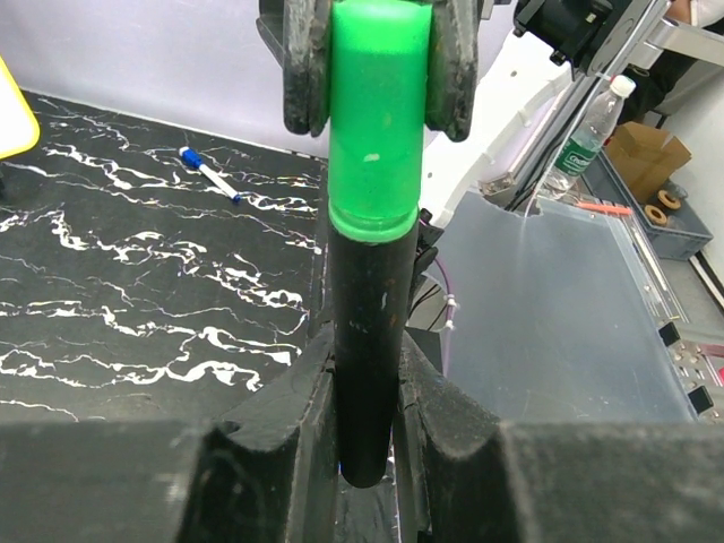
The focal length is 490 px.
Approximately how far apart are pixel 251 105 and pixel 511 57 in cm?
42.2

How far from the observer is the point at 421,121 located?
0.076m

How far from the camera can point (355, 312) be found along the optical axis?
0.093 meters

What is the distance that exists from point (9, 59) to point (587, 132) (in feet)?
2.822

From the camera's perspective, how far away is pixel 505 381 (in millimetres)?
586

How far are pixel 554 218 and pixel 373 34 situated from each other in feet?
2.809

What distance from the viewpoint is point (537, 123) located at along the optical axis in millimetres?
767

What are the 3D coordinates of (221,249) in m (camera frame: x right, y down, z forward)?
(-0.167, -0.026, 0.586)

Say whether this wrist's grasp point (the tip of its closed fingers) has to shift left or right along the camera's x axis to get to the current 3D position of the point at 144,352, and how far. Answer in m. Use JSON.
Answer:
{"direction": "left", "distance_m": 0.211}

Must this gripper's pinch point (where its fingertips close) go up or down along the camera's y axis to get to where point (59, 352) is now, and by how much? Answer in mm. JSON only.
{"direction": "down", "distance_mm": 55}

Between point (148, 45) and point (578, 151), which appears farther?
point (578, 151)

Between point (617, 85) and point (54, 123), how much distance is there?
80.1cm

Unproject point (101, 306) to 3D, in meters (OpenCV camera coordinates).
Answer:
(-0.261, 0.035, 0.493)

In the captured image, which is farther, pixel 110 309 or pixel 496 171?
pixel 496 171

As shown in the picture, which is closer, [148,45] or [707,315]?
[148,45]

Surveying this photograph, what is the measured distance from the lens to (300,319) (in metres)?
0.554

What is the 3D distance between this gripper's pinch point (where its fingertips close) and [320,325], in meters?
0.413

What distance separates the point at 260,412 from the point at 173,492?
4.8cm

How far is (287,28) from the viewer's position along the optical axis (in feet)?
0.230

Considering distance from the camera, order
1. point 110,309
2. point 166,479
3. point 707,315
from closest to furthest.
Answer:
point 166,479, point 110,309, point 707,315

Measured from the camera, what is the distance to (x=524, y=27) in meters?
0.437

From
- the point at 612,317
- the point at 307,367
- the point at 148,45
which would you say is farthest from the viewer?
the point at 612,317

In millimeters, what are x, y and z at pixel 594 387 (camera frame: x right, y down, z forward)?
(302, 150, 622)

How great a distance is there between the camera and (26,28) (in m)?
0.643

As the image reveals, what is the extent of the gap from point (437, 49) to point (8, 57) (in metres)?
0.817

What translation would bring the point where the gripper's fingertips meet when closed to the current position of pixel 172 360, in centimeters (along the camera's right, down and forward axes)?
(-18.5, 6.7, 32.9)

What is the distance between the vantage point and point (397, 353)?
4.04 inches
